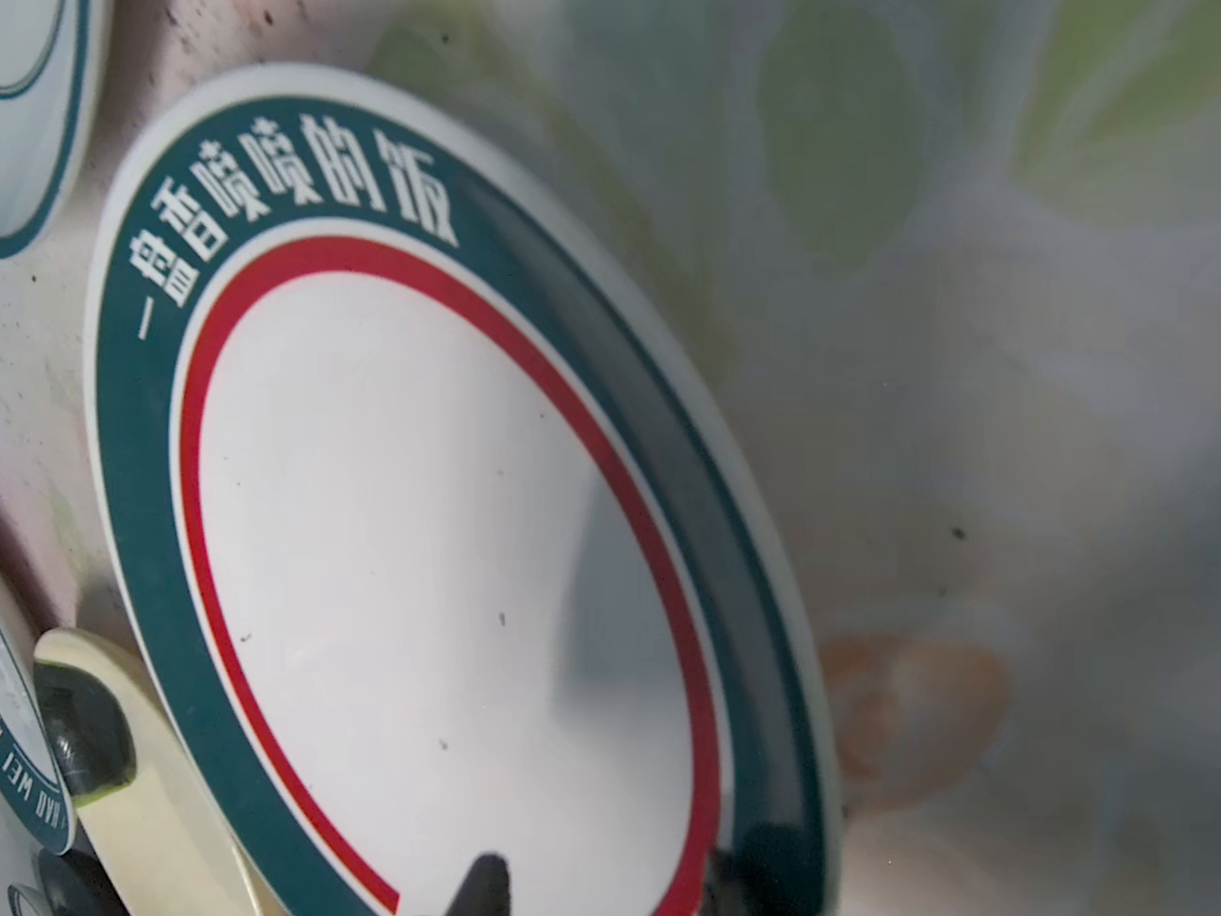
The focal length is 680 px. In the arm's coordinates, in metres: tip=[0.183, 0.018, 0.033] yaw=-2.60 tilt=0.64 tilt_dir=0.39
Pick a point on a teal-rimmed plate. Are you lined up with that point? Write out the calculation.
Teal-rimmed plate: at (459, 578)
Spot straight below the gripper: (642, 811)
Error right in the picture ≈ -0.039 m
Error up in the picture ≈ 0.026 m
Picture right, in the arm's axes = (cos(yaw), sin(yaw)) = (cos(-2.60), sin(-2.60)) = (-0.857, -0.516)
Picture up, in the arm's axes = (-sin(yaw), cos(yaw)) = (0.516, -0.857)
Move = error right * picture right + error up * picture up = -0.039 * (-0.857, -0.516) + 0.026 * (0.516, -0.857) = (0.047, -0.002) m
Target = tip + move = (0.183, 0.018) + (0.047, -0.002) = (0.230, 0.016) m
Length of the move = sqrt(0.047^2 + (-0.002)^2) = 0.047 m
Lined up (within 0.02 m)? 0.047 >= 0.02, so no
